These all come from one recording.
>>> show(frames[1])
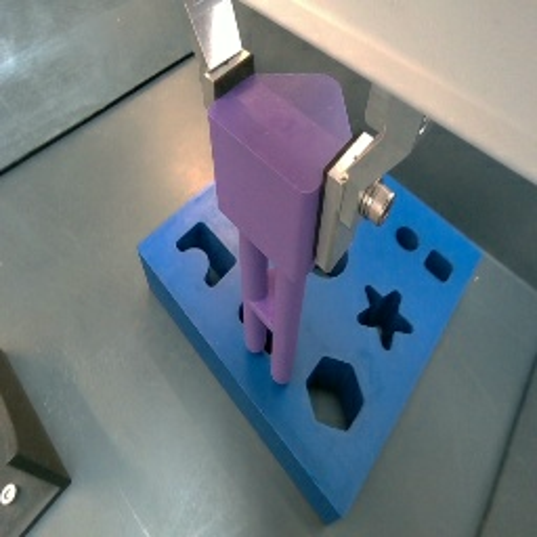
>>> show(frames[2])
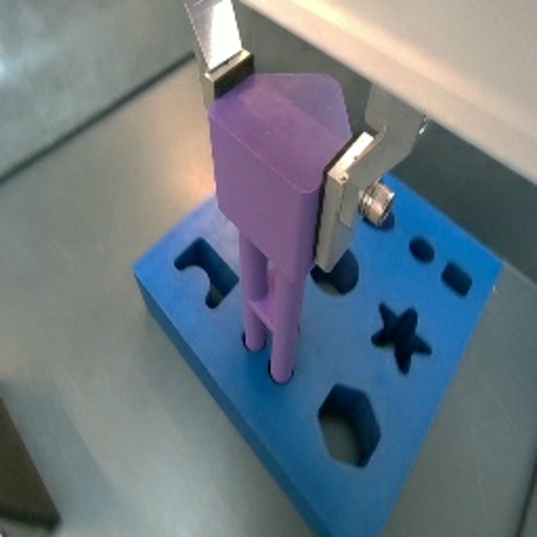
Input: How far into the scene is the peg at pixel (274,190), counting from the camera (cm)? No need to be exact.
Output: 12
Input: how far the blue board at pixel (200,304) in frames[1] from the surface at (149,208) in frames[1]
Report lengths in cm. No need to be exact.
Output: 15
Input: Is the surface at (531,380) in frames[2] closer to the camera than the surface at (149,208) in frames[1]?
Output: yes
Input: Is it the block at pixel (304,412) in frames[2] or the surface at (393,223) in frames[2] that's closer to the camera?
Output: block at pixel (304,412) in frames[2]
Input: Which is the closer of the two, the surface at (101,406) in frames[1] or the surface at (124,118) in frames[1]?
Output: surface at (101,406) in frames[1]
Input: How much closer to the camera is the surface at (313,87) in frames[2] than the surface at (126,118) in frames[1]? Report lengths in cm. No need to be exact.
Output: 29
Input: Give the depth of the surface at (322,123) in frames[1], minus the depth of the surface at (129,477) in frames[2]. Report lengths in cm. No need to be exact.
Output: -12
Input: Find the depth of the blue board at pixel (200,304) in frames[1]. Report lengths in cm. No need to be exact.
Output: 26
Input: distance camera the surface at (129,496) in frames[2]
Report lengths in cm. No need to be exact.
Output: 24
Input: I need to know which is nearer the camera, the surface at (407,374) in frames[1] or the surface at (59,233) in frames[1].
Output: surface at (407,374) in frames[1]
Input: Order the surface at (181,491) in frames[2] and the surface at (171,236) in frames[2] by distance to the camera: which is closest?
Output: surface at (181,491) in frames[2]
